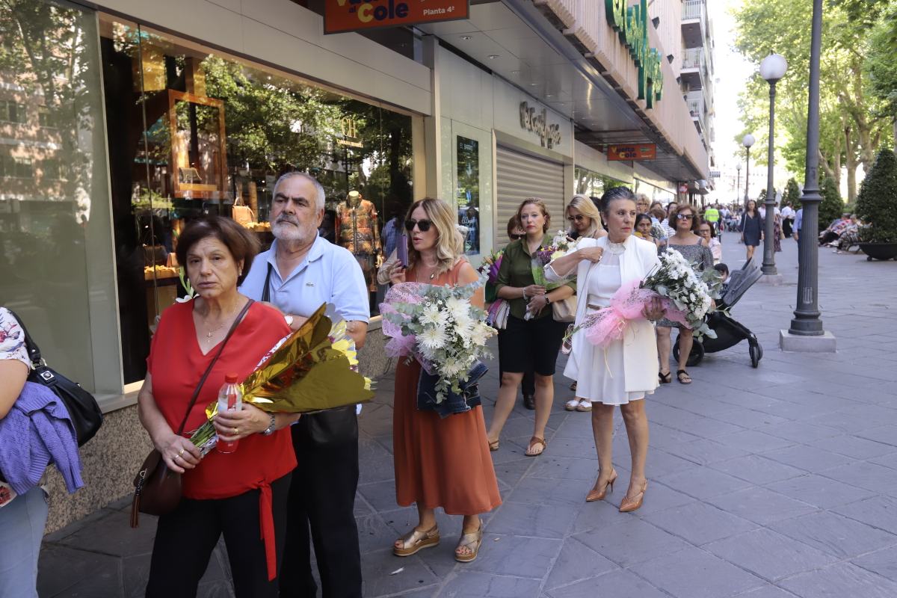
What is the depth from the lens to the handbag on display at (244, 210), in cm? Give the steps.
Edges: (233, 203), (254, 226)
Actual span across the view: about 28.6 cm
Apparent span = sqrt((254 - 233)^2 + (226 - 203)^2) = 31 px
Focal length: about 700 px
Depth = focal length * actual span / apparent span = 700 * 28.6 / 31 = 645.8 cm
